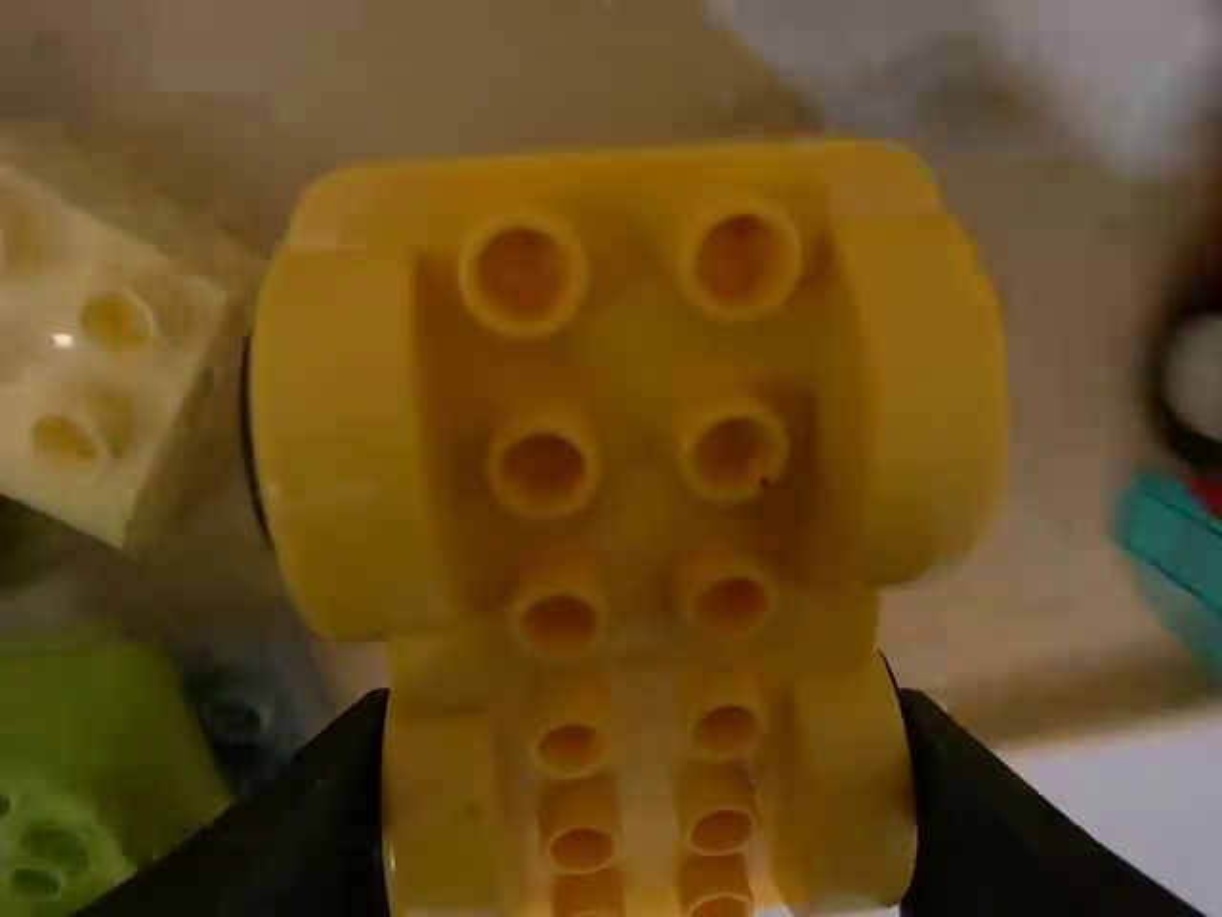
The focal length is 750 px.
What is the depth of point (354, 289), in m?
0.06
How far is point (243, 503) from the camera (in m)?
0.11
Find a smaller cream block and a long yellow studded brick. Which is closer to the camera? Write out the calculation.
Smaller cream block: pixel (161, 402), depth ≈ 8.7 cm
Long yellow studded brick: pixel (631, 365), depth ≈ 6.4 cm
Compare the depths: 6.4 < 8.7
Closer: long yellow studded brick
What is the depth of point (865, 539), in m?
0.06
